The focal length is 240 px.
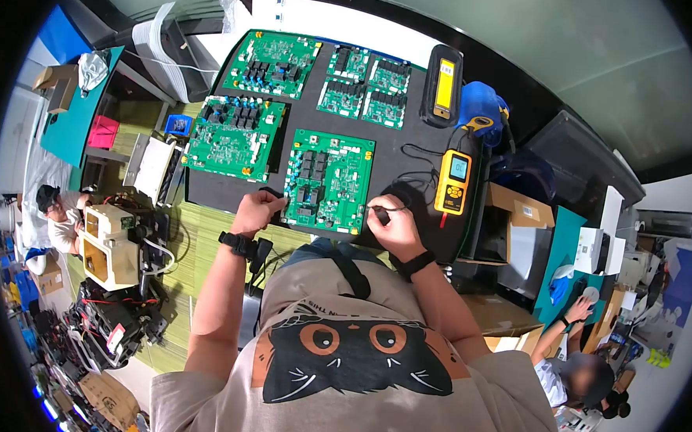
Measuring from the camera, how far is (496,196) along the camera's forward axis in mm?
608

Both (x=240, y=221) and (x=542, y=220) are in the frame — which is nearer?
(x=240, y=221)

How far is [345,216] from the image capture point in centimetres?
50.4

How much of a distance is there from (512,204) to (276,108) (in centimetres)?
70.9

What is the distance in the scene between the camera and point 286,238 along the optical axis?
135.1 centimetres

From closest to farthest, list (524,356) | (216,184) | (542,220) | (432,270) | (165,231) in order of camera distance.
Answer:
(524,356) < (432,270) < (216,184) < (542,220) < (165,231)

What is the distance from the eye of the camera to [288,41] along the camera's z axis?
0.465m

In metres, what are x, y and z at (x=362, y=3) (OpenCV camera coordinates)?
(0.043, -0.729, 0.584)

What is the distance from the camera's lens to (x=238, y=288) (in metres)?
0.368

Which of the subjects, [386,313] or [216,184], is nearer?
[386,313]

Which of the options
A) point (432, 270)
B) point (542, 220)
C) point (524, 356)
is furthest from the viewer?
point (542, 220)

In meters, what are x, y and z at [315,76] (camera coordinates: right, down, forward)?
(-0.076, -0.323, 0.487)

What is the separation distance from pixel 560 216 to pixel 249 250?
3.540ft

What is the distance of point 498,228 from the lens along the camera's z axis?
900mm

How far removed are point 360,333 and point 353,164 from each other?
0.359 metres

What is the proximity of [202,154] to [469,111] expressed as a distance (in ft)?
1.934

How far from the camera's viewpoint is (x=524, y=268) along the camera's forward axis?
93.6 centimetres

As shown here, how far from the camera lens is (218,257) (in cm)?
36.0

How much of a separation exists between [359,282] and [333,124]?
33.6 cm

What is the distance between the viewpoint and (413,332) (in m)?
0.226

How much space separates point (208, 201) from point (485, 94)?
0.668 meters

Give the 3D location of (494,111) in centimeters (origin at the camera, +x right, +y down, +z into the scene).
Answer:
(33.2, -23.6, 42.9)

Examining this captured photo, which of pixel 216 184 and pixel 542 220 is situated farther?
pixel 542 220
